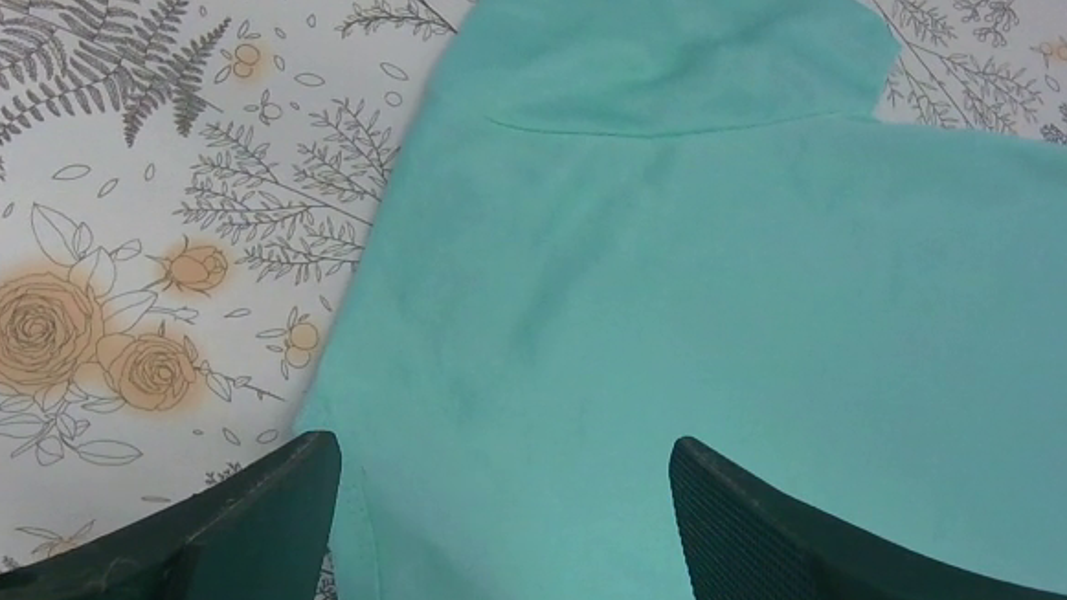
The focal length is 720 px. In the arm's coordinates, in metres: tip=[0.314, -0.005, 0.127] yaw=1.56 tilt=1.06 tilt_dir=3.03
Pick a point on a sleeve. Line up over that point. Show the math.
Sleeve: at (636, 28)
Where the gripper would land: (446, 470)
Error right in the picture: about 0.073 m
Error up in the picture: about 0.179 m
Picture right, in the arm's axes = (cos(yaw), sin(yaw)) = (cos(1.56), sin(1.56)) = (0.011, 1.000)
Picture up, in the arm's axes = (-sin(yaw), cos(yaw)) = (-1.000, 0.011)
Move = error right * picture right + error up * picture up = 0.073 * (0.011, 1.000) + 0.179 * (-1.000, 0.011) = (-0.178, 0.075) m
Target = tip + move = (0.314, -0.005) + (-0.178, 0.075) = (0.136, 0.070) m
Length of the move = sqrt((-0.178)^2 + 0.075^2) = 0.193 m
Lined up already (within 0.02 m)? 0.193 >= 0.02, so no
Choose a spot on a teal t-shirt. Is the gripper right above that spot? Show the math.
Teal t-shirt: at (656, 230)
Where the gripper would land: (446, 470)
Error right in the picture: about 0.080 m
Error up in the picture: about 0.093 m
Picture right, in the arm's axes = (cos(yaw), sin(yaw)) = (cos(1.56), sin(1.56)) = (0.011, 1.000)
Picture up, in the arm's axes = (-sin(yaw), cos(yaw)) = (-1.000, 0.011)
Move = error right * picture right + error up * picture up = 0.080 * (0.011, 1.000) + 0.093 * (-1.000, 0.011) = (-0.092, 0.081) m
Target = tip + move = (0.314, -0.005) + (-0.092, 0.081) = (0.222, 0.076) m
Length of the move = sqrt((-0.092)^2 + 0.081^2) = 0.123 m
Lined up (within 0.02 m)? 0.123 >= 0.02, so no
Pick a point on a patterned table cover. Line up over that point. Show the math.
Patterned table cover: at (175, 101)
Where the gripper would land: (446, 470)
Error right in the picture: about -0.102 m
Error up in the picture: about 0.131 m
Picture right, in the arm's axes = (cos(yaw), sin(yaw)) = (cos(1.56), sin(1.56)) = (0.011, 1.000)
Picture up, in the arm's axes = (-sin(yaw), cos(yaw)) = (-1.000, 0.011)
Move = error right * picture right + error up * picture up = -0.102 * (0.011, 1.000) + 0.131 * (-1.000, 0.011) = (-0.132, -0.101) m
Target = tip + move = (0.314, -0.005) + (-0.132, -0.101) = (0.182, -0.106) m
Length of the move = sqrt((-0.132)^2 + (-0.101)^2) = 0.166 m
Lined up already (within 0.02 m)? 0.166 >= 0.02, so no
